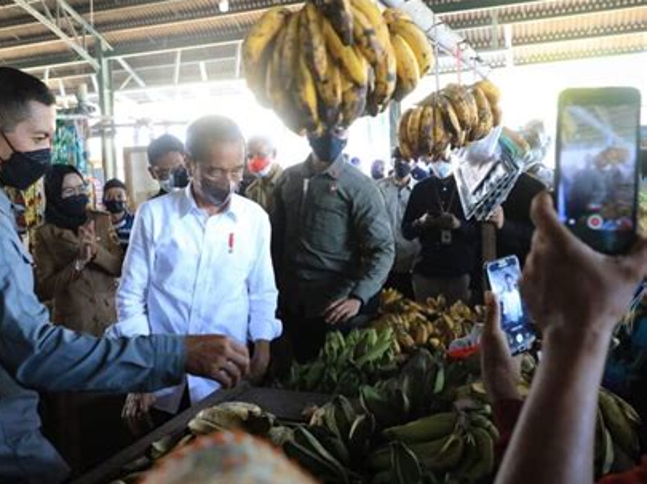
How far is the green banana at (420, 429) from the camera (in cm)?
149.6
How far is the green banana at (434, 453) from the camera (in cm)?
138.6
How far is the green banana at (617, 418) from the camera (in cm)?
154.5
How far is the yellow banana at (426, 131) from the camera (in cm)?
257.2
